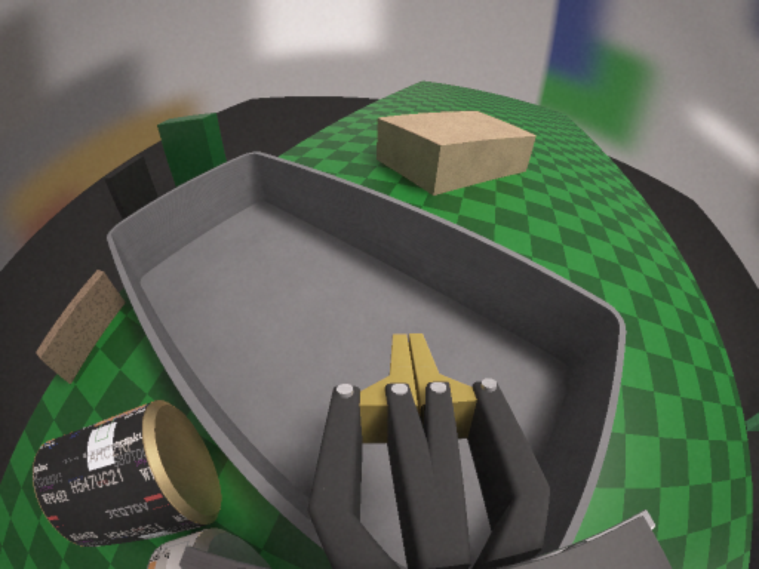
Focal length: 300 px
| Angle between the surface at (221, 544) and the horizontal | 90° |
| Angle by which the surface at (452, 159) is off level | 90° |
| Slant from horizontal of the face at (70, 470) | 3° |
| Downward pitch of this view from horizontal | 47° |
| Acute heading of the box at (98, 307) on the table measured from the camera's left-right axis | 76° |
